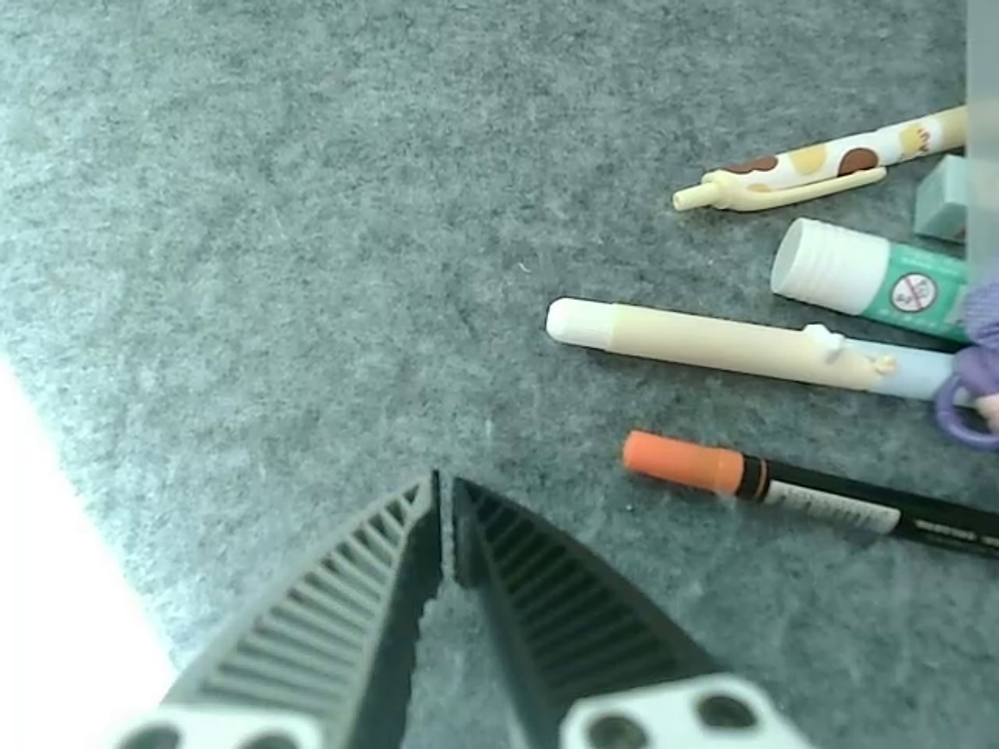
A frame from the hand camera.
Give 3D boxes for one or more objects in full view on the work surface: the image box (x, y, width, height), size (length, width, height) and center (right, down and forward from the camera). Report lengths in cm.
- green glue stick: [771, 218, 197, 124]; [4.7, 1.6, 1.9]; [9.2, -2.1, 17.7] cm

